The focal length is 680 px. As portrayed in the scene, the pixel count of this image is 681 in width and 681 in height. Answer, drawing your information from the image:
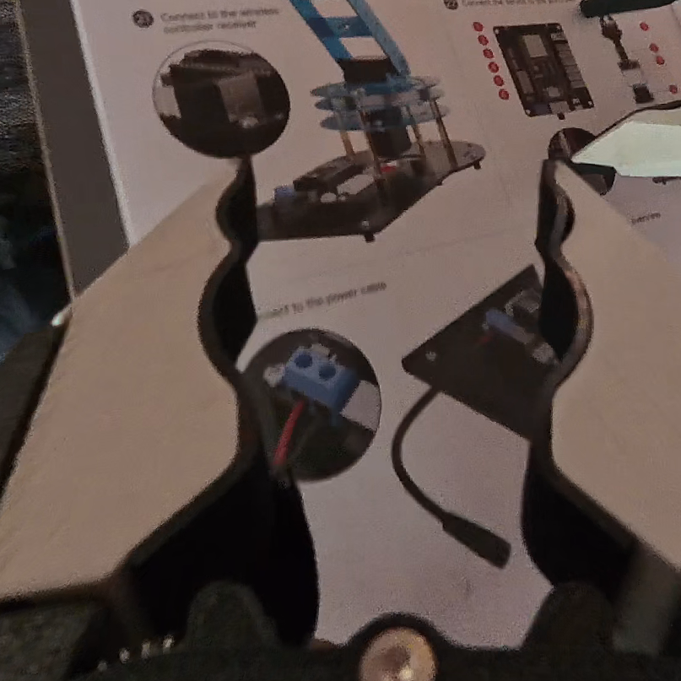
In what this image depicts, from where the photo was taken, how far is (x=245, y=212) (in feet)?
0.396

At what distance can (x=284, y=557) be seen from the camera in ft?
0.533

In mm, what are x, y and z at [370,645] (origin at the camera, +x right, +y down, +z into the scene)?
(3, 24, 59)

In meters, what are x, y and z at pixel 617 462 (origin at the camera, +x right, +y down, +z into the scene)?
(0.030, 0.012, 0.073)

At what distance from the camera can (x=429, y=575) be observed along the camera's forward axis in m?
0.168

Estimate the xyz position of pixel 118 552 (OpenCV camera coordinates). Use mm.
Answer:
(-20, 19, 70)

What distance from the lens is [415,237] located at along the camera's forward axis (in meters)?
0.183

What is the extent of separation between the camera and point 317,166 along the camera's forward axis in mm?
180

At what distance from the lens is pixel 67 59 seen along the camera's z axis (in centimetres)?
17.0

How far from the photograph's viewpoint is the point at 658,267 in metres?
0.096

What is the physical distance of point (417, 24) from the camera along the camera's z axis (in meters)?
0.197

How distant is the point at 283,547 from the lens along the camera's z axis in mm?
163
